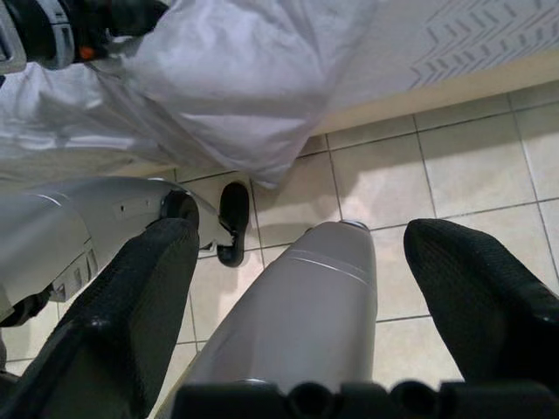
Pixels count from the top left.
Query: How far away from the viewer does point x=213, y=28 sit in millimeters? Leave out the unit.
Result: 288
Query: How far from the camera would you say point x=417, y=91 is in millimeters? Leave out the unit.
Result: 511
Query: Could you tell me how far apart point x=2, y=163 and point x=41, y=34 really are in millimeters? Leave out the unit.
Result: 280
Query: Tell me the distance from the viewpoint to point x=376, y=202. (Unit: millimeters) Leave out the unit.
Result: 725
Query: Say the depth of point x=417, y=276. (Unit: millimeters) Leave out the unit.
Result: 102
